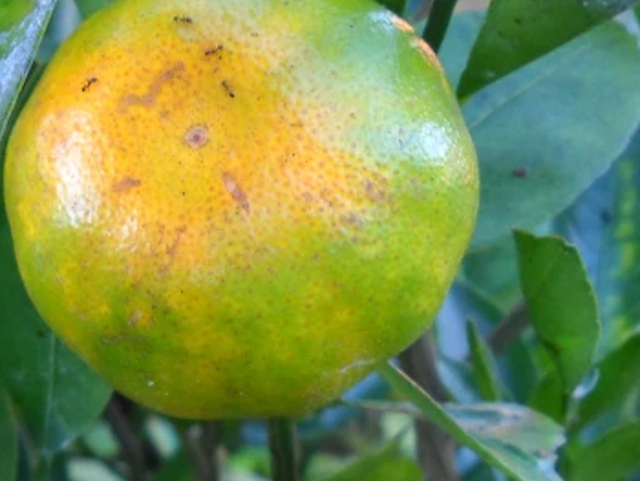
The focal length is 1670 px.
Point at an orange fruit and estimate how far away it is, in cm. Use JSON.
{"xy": [242, 191], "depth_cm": 21.6}
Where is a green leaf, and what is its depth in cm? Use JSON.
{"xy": [637, 218], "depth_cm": 30.7}
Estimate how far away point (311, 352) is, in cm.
22.1
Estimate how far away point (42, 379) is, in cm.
28.4
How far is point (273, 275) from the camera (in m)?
0.216
